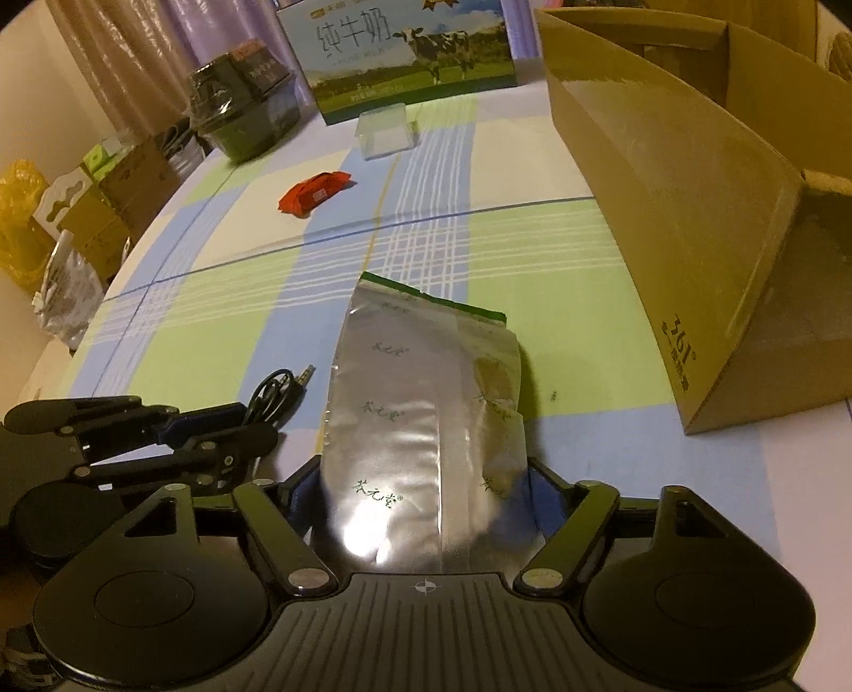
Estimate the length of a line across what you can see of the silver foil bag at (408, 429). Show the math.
Real size ≈ 6.4 cm
Endpoints: (325, 420), (524, 443)
Size in pixels = √((524 - 325)² + (443 - 420)²) = 200 px
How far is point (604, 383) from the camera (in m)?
0.18
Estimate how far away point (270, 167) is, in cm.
44.7
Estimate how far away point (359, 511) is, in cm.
10.6
